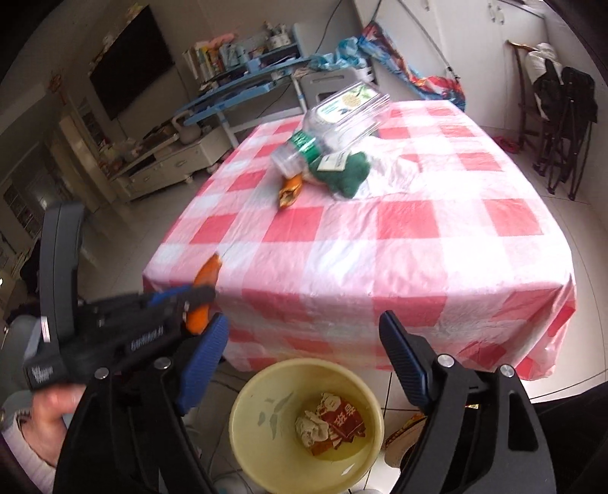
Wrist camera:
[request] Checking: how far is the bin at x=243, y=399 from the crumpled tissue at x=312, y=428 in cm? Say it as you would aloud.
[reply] twenty-two centimetres
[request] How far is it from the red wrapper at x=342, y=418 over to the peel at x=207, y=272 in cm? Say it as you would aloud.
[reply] forty-two centimetres
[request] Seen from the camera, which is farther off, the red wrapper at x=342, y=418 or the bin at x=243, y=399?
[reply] the red wrapper
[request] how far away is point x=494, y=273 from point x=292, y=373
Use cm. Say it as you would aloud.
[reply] thirty-one centimetres
